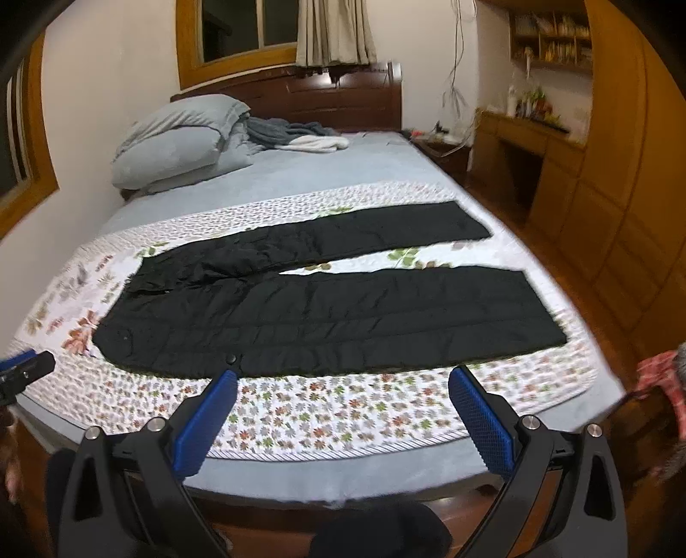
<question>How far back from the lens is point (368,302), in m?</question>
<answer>Roughly 0.436 m.</answer>
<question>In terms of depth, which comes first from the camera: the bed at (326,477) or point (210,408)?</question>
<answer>Point (210,408).</answer>
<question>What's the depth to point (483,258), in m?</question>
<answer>Roughly 0.522 m.</answer>
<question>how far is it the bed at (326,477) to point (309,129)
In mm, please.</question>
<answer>Roughly 1643 mm.</answer>
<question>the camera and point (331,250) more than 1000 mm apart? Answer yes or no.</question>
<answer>No.</answer>
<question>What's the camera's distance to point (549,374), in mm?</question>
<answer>Roughly 304 mm.</answer>
